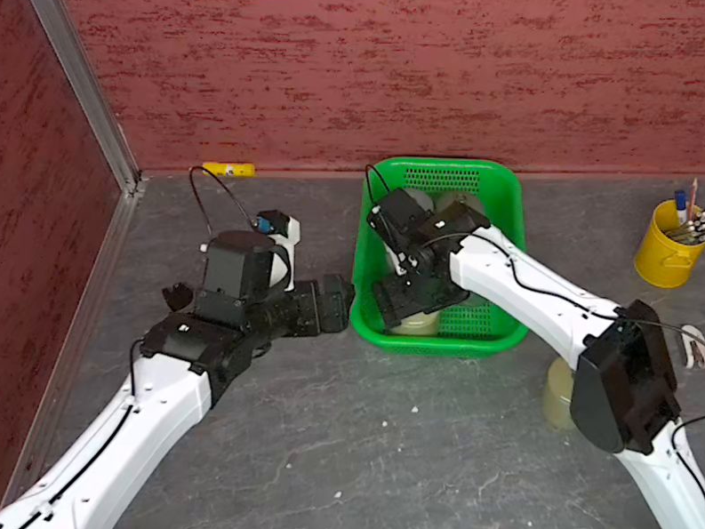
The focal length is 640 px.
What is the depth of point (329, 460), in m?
0.891
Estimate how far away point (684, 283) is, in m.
1.085
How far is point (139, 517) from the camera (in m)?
0.840
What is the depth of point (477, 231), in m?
0.698
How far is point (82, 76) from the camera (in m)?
1.062
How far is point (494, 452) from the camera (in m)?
0.896
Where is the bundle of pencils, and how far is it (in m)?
(694, 225), 0.941 m
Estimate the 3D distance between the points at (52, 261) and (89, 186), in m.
0.173
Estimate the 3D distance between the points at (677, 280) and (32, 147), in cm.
104.0
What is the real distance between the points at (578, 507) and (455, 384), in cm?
23.5
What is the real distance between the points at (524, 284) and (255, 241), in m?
0.273
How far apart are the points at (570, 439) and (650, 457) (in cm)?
31.0
